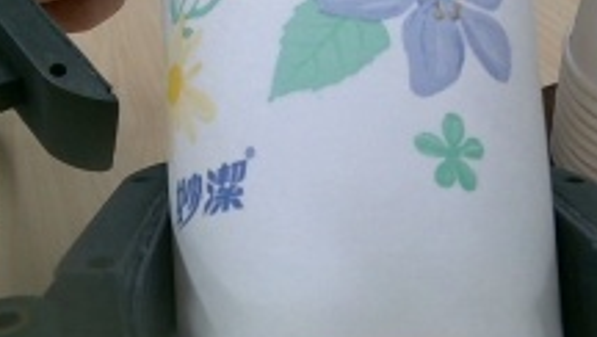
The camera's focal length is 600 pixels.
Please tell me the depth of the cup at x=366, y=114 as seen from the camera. about 6.4 cm
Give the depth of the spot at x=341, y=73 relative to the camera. about 6.4 cm
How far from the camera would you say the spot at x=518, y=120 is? about 7.1 cm
